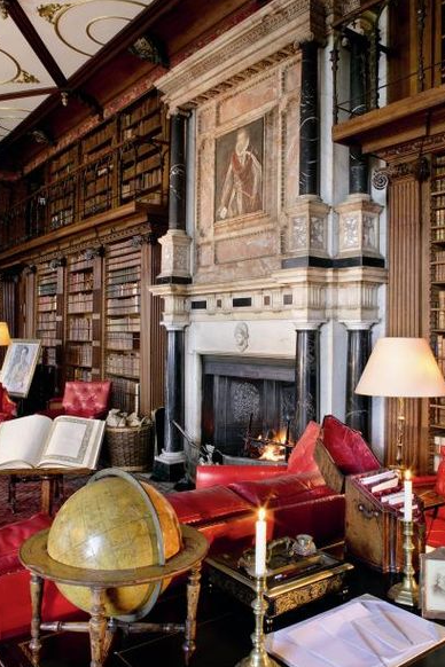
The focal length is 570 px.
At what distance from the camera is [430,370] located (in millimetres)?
3089

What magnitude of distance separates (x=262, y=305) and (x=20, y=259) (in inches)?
272

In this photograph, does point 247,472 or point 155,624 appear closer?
point 155,624

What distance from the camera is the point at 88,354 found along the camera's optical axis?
28.9 feet

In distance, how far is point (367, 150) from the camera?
4.52 meters

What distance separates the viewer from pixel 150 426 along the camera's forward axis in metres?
6.85

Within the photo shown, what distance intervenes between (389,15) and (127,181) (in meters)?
4.32

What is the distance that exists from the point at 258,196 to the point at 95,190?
4.19 m

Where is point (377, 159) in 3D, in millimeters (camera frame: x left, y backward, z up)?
(-1286, -4684, 1438)

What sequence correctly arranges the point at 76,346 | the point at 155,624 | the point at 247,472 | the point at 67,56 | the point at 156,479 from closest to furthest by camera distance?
the point at 155,624
the point at 247,472
the point at 156,479
the point at 67,56
the point at 76,346

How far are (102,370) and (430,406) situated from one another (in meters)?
5.13

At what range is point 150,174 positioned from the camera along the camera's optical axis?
7.49 m

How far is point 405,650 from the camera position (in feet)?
4.67

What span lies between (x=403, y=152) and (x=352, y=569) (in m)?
3.46

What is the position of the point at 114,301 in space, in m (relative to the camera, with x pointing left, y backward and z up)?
(1.53, -8.04, 0.45)

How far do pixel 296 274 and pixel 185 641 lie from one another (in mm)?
3455

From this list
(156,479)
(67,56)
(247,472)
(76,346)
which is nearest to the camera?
(247,472)

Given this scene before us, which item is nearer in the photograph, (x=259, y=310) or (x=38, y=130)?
(x=259, y=310)

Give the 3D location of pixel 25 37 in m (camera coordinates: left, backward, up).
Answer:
(2.41, -6.97, 3.63)

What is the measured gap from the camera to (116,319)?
26.5 feet

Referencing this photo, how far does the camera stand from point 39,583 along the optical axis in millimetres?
1480

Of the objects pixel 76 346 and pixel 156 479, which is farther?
pixel 76 346

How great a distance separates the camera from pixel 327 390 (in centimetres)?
471
